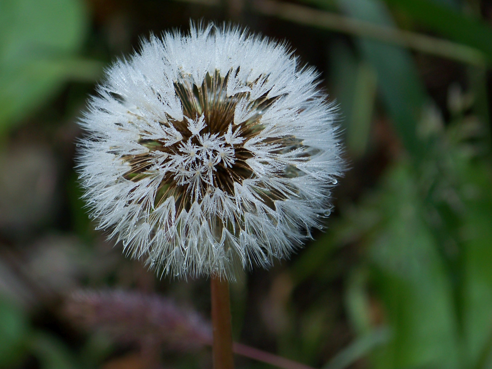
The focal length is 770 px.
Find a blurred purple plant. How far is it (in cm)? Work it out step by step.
Pixel: (140, 319)
Edges: (66, 303), (211, 335)
Apparent span = √((211 − 66)² + (335 − 303)²) = 148 px
Actual span ≈ 2.7 cm
Distance from the camera = focal length × actual span ÷ apparent span = 770 × 2.7 ÷ 148 = 14.0 cm
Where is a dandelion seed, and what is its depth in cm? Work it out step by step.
Pixel: (209, 153)
Edges: (81, 173), (336, 132)
Apparent span = √((336 − 81)² + (173 − 132)²) = 258 px
Actual span ≈ 4.3 cm
Distance from the camera = focal length × actual span ÷ apparent span = 770 × 4.3 ÷ 258 = 12.8 cm
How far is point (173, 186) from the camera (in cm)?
12.7
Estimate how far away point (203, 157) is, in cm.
12.4
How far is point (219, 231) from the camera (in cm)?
12.5
